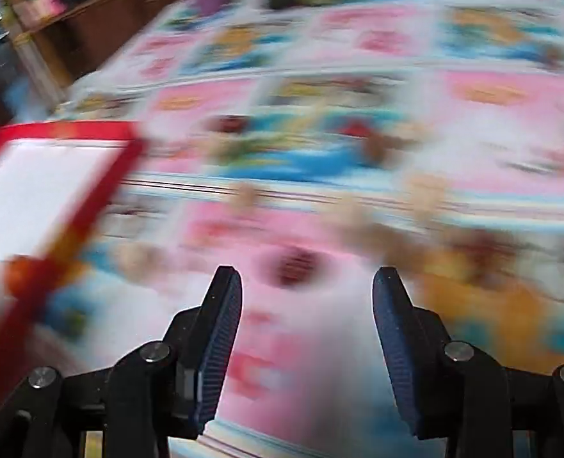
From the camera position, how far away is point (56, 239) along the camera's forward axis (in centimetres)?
24.6

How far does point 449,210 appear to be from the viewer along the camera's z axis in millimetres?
198

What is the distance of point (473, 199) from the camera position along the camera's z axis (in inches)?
7.75

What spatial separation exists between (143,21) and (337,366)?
160.8 cm

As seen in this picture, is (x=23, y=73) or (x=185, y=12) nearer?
(x=185, y=12)

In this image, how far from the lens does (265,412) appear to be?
0.162 m

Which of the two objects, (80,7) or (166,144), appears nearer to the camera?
(166,144)

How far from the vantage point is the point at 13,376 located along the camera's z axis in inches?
8.28

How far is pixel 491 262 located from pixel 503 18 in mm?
283

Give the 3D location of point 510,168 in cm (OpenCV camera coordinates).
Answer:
(13.3, -3.2, 20.0)

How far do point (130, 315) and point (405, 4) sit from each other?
411 mm

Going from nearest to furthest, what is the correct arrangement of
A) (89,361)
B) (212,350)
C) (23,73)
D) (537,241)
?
(212,350) < (537,241) < (89,361) < (23,73)

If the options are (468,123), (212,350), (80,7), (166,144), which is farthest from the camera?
(80,7)

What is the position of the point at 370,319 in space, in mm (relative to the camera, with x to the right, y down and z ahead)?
(40, 42, 176)

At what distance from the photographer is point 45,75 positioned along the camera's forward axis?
179.7 cm

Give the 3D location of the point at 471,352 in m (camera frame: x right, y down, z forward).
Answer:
(0.040, 0.028, 0.075)

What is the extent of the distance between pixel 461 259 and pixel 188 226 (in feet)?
0.546

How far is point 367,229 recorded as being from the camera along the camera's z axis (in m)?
0.208

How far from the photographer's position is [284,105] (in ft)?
1.011

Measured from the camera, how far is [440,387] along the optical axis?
71 millimetres

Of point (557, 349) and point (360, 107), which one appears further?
point (360, 107)

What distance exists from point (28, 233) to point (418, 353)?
0.333 m

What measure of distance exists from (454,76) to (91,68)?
7.382 ft
